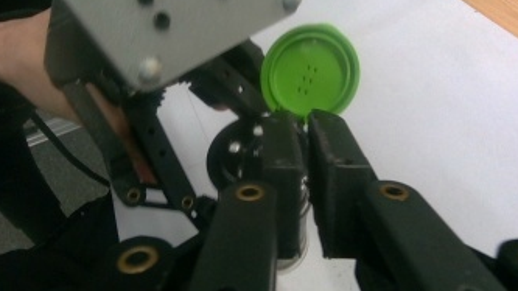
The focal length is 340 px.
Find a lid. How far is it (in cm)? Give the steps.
Location: (311, 77)
Edges: (261, 74), (357, 65)
Apparent size = sqrt((357 - 261)^2 + (74 - 65)^2) = 96 px
Real size ≈ 4.1 cm
Distance = focal length * real size / apparent size = 340 * 4.1 / 96 = 14.5 cm
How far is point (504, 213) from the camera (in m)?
0.285
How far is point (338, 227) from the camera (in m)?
0.078
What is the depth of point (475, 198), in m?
0.296
